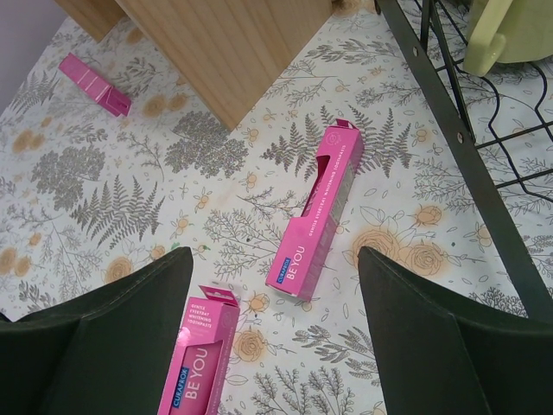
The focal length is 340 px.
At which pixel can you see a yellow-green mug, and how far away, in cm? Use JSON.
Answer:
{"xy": [510, 35], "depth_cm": 26.2}

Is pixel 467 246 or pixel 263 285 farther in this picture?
pixel 263 285

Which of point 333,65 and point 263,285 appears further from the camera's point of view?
point 333,65

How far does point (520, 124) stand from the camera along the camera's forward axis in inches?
11.46

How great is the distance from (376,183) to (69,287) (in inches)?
15.02

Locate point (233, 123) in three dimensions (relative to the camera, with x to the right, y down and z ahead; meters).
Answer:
(-0.051, -0.105, 0.404)

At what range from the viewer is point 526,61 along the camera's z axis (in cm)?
28.2

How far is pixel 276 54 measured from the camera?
15.44 inches

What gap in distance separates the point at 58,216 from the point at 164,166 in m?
0.18

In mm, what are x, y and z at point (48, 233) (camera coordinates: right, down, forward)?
(-315, 31, 464)

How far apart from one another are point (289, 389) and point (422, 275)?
14.6cm

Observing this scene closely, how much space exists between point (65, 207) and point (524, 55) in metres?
0.55

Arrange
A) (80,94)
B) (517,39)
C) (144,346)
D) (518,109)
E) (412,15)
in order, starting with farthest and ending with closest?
(80,94)
(412,15)
(518,109)
(517,39)
(144,346)

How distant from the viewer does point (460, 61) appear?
309 millimetres

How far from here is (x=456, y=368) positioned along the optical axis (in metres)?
0.07

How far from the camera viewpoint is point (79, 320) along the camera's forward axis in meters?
0.07

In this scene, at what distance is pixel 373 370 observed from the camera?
0.27 m

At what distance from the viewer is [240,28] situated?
0.34 m
